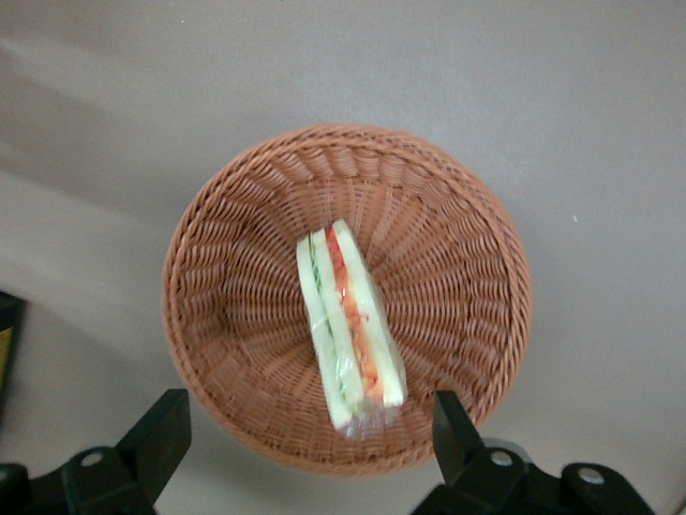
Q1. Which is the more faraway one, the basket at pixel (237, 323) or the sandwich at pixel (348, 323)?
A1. The basket

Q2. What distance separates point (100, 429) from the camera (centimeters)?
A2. Approx. 42.5 cm

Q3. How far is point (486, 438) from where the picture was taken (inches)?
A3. Approx. 16.0 in

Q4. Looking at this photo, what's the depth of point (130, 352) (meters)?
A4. Approx. 0.404 m

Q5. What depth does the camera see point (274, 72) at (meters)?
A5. Approx. 0.340 m

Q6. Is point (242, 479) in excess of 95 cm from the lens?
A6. No

